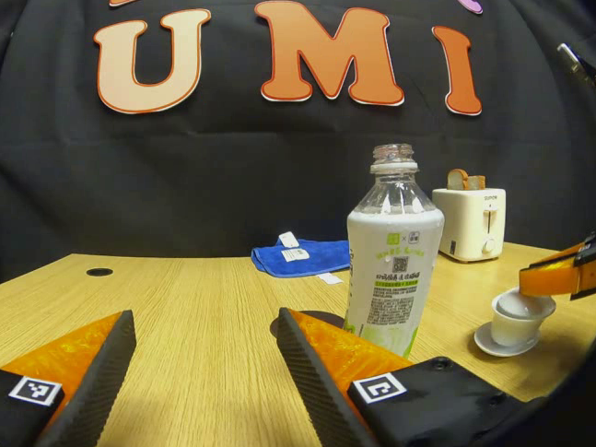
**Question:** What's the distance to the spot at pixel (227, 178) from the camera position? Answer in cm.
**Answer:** Around 65.5 cm.

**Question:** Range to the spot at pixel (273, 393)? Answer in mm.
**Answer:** Around 226 mm.

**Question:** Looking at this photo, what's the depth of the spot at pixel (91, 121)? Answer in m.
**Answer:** Around 0.538 m.

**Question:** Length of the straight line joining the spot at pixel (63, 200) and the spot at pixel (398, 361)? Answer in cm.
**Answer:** Around 77.1 cm.

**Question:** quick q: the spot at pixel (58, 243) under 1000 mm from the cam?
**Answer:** Yes.

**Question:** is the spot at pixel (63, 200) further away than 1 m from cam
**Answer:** No.

